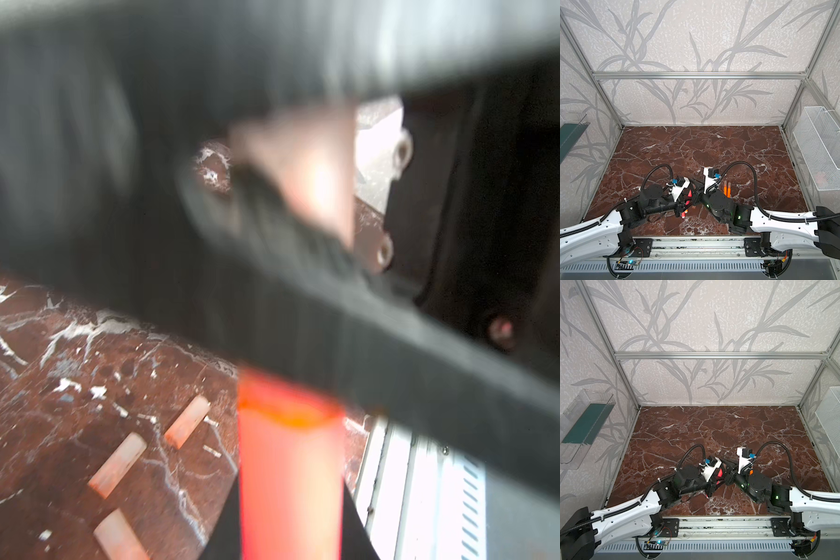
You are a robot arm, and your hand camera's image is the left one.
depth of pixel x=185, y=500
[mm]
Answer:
approximately 228 mm
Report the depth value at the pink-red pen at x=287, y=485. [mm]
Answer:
approximately 48 mm
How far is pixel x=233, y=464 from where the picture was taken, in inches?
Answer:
approximately 9.9 in
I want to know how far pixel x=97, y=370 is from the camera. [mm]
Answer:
approximately 259 mm
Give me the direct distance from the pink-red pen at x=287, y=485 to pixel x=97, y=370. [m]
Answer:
approximately 0.260 m
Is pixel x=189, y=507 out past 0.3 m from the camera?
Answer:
no
